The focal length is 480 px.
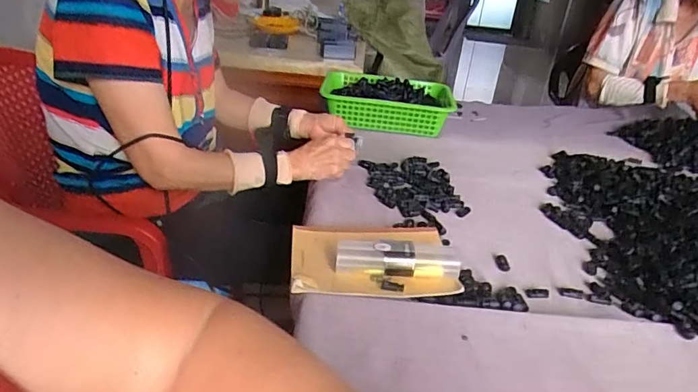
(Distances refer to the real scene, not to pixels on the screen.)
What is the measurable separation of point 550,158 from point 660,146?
12.77 inches

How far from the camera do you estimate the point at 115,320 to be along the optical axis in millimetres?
255

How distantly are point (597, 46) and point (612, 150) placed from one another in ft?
1.101

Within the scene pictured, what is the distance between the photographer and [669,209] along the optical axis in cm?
79.2

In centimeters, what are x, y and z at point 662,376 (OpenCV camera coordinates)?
(32.7, 18.8, 50.5)

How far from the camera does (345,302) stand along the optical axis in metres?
0.561

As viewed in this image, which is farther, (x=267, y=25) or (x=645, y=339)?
(x=267, y=25)

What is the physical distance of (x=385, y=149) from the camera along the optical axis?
1.058 metres

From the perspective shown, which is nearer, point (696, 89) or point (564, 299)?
point (564, 299)

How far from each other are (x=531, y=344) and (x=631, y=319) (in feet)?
0.533

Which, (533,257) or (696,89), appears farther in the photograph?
(696,89)

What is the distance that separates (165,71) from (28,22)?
903mm

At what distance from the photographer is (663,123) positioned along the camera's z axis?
126.6cm

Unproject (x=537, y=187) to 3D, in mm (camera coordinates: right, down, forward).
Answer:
(362, -16, 932)

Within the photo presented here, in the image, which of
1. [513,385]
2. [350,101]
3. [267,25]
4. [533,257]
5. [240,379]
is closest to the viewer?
[240,379]

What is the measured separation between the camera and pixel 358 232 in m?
0.691

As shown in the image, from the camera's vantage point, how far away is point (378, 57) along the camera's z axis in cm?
240.6

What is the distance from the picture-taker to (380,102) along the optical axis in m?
1.052

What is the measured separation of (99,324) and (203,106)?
2.256 ft

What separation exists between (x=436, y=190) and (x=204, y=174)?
396 mm

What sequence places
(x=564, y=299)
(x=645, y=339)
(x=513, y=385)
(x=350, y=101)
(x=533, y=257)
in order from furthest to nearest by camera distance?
(x=350, y=101) > (x=533, y=257) > (x=564, y=299) > (x=645, y=339) > (x=513, y=385)

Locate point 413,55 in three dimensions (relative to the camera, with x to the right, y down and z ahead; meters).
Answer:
(0.313, -0.684, 2.360)

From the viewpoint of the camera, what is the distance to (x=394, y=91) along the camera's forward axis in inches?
45.07
